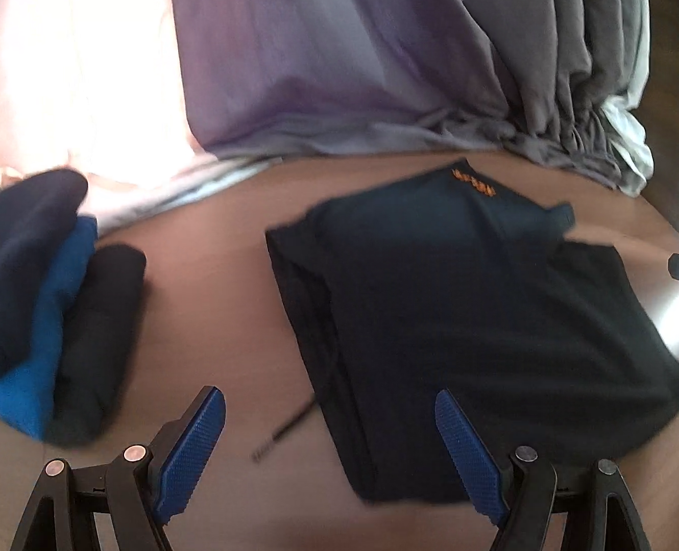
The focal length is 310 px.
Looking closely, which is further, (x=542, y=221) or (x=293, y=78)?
(x=293, y=78)

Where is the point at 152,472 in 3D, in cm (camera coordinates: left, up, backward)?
(4.8, -4.9, -5.7)

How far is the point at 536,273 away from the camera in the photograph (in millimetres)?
228

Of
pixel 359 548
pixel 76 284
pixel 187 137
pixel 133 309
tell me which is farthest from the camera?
pixel 187 137

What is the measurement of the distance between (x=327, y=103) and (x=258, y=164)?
0.134m

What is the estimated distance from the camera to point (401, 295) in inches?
8.37

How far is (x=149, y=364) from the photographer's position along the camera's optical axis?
0.674ft

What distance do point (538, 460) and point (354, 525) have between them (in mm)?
113

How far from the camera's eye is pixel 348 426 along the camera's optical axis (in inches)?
6.55

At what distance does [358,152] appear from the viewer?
435 mm

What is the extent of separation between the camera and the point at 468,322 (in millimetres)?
196

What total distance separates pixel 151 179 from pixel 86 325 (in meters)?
0.294

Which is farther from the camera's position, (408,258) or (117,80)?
(117,80)

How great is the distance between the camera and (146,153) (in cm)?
36.4

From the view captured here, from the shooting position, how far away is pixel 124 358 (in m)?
0.199

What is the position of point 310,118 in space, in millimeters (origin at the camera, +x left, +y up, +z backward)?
(41, 232, -416)

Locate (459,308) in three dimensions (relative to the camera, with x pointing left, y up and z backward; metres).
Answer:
(-0.083, -0.022, -0.204)

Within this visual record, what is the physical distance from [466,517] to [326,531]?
0.076 metres

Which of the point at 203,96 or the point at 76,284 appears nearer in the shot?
the point at 76,284

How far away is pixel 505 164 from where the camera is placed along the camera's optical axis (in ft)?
1.361

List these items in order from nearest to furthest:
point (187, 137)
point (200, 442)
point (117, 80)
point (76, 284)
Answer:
point (200, 442)
point (76, 284)
point (117, 80)
point (187, 137)

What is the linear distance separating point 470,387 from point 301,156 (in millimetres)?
395

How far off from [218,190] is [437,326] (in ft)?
1.133
